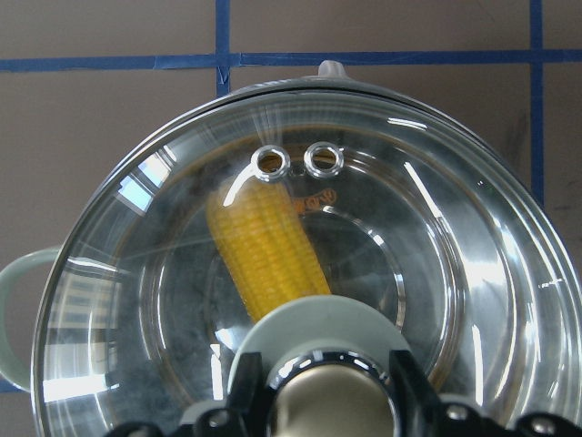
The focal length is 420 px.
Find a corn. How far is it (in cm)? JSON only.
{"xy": [265, 249], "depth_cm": 23.2}
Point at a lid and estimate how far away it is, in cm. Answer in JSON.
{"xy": [287, 190], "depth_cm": 23.7}
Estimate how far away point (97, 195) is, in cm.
19.5
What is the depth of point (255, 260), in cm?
23.3
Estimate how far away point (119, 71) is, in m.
0.309
